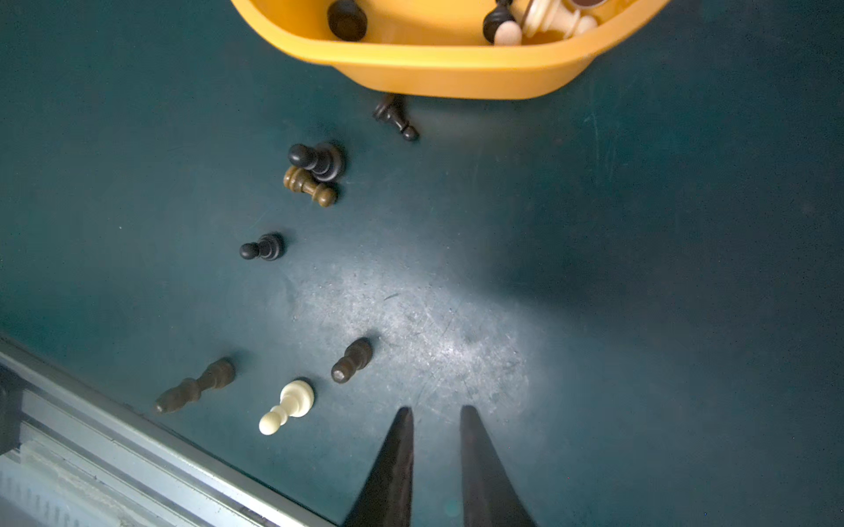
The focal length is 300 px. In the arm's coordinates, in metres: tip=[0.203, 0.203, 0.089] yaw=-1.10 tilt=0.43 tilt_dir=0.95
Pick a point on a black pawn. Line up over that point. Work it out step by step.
Black pawn: pixel (263, 247)
Where the gripper would land: (456, 339)
Error right in the image ≈ -0.118 m
Error up in the image ≈ 0.049 m
Image right, in the arm's axes = (cos(yaw), sin(yaw)) = (cos(-1.10), sin(-1.10)) = (0.454, -0.891)
Image up, in the arm's axes = (-sin(yaw), cos(yaw)) = (0.891, 0.454)
Move = error right × image right + error up × image up = -0.118 × (0.454, -0.891) + 0.049 × (0.891, 0.454) = (-0.010, 0.127) m
Goal = tip + move = (0.203, 0.203) + (-0.010, 0.127) = (0.193, 0.330) m
Distance to move = √((-0.010)² + 0.127²) = 0.127 m
Lined up before the move (within 0.02 m)? 0.127 ≥ 0.02, so no
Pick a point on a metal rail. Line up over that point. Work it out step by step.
Metal rail: pixel (114, 451)
Where the gripper would land: (456, 339)
Error right in the image ≈ -0.274 m
Error up in the image ≈ -0.109 m
Image right, in the arm's axes = (cos(yaw), sin(yaw)) = (cos(-1.10), sin(-1.10)) = (0.454, -0.891)
Image up, in the arm's axes = (-sin(yaw), cos(yaw)) = (0.891, 0.454)
Move = error right × image right + error up × image up = -0.274 × (0.454, -0.891) + (-0.109) × (0.891, 0.454) = (-0.222, 0.195) m
Goal = tip + move = (0.203, 0.203) + (-0.222, 0.195) = (-0.019, 0.398) m
Distance to move = √((-0.222)² + 0.195²) = 0.295 m
Lined up before the move (within 0.02 m)? 0.295 ≥ 0.02, so no
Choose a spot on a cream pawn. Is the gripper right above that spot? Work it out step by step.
Cream pawn: pixel (288, 406)
Where the gripper would land: (456, 339)
Error right in the image ≈ -0.102 m
Error up in the image ≈ -0.044 m
Image right, in the arm's axes = (cos(yaw), sin(yaw)) = (cos(-1.10), sin(-1.10)) = (0.454, -0.891)
Image up, in the arm's axes = (-sin(yaw), cos(yaw)) = (0.891, 0.454)
Move = error right × image right + error up × image up = -0.102 × (0.454, -0.891) + (-0.044) × (0.891, 0.454) = (-0.086, 0.071) m
Goal = tip + move = (0.203, 0.203) + (-0.086, 0.071) = (0.117, 0.274) m
Distance to move = √((-0.086)² + 0.071²) = 0.112 m
Lined up (within 0.02 m)? 0.112 ≥ 0.02, so no
